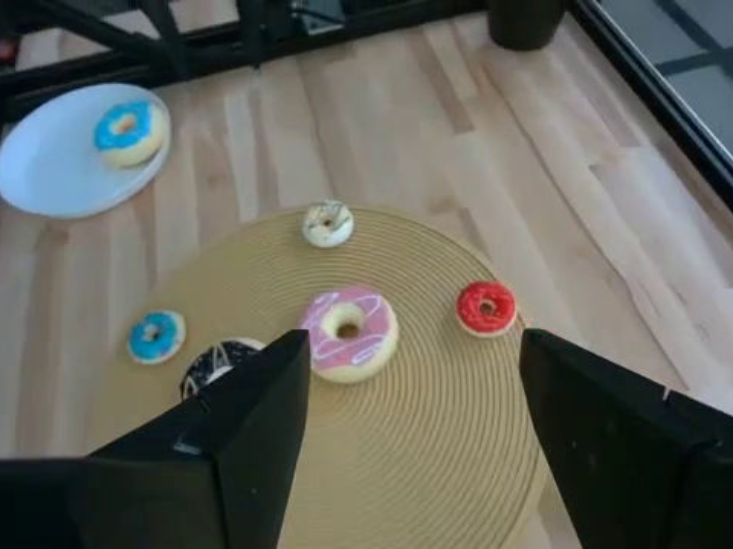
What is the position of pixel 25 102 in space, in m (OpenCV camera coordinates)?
(-0.419, -0.211, 0.618)

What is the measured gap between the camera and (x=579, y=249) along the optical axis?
1.451 feet

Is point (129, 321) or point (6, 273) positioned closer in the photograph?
point (129, 321)

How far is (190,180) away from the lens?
0.537 metres

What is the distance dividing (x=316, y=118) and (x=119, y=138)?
0.211 metres

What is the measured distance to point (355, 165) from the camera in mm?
524

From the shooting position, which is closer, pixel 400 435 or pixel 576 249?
pixel 400 435

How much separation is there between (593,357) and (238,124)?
1.812 ft

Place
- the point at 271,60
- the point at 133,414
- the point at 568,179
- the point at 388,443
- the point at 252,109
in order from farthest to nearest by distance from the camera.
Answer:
1. the point at 271,60
2. the point at 252,109
3. the point at 568,179
4. the point at 133,414
5. the point at 388,443

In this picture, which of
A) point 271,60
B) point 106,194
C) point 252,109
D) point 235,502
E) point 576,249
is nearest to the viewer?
point 235,502

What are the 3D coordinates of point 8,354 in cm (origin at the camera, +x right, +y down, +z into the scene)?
(-32.0, 7.2, 45.1)

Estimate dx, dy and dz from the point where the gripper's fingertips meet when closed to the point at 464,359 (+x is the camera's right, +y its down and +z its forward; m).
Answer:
(0.066, 0.050, 0.290)

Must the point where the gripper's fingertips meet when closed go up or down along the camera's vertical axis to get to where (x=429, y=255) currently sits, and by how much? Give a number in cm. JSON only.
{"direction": "up", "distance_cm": 3.5}

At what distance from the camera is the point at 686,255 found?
42.7 cm

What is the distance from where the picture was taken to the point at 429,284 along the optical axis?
17.28 inches

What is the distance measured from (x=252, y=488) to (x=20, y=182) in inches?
24.12

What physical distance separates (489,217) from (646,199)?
15.0cm

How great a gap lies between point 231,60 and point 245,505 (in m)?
0.648

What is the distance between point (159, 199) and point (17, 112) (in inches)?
10.16

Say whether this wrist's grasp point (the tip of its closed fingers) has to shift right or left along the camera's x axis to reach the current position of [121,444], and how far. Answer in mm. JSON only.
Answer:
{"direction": "left", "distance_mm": 44}

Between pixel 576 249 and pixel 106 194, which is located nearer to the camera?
pixel 576 249

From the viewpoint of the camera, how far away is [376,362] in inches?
15.10

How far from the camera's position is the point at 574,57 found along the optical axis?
0.575 metres

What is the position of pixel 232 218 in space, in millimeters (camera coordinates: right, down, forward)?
(-134, -56, 504)

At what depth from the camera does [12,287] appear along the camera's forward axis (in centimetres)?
48.9

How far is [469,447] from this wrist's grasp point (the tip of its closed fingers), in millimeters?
285

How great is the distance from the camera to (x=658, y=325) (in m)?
0.398
